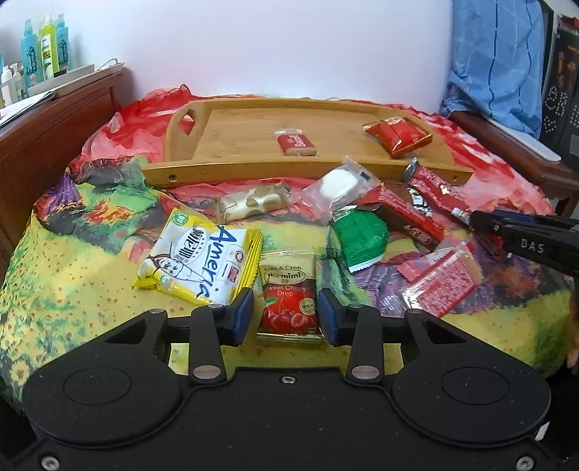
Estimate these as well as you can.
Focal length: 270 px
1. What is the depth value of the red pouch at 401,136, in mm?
Approx. 301 millimeters
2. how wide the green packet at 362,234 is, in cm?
Approx. 3.9 centimeters
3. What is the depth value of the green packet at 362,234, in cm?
Approx. 19.8 centimeters
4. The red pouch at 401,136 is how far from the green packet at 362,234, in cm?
Approx. 17.8 centimeters
